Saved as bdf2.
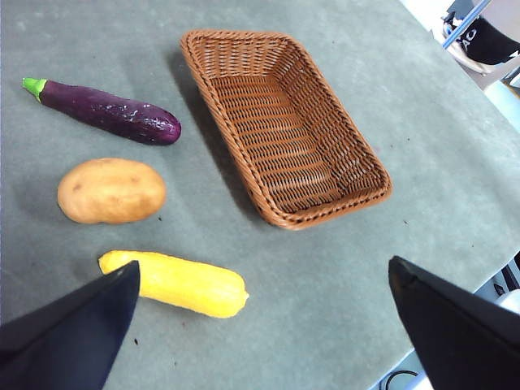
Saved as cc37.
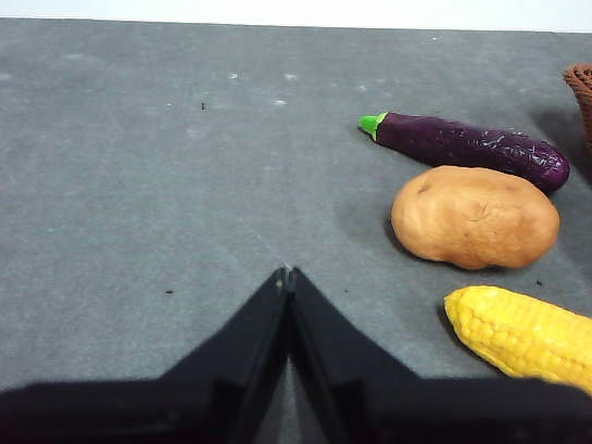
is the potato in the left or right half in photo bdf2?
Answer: left
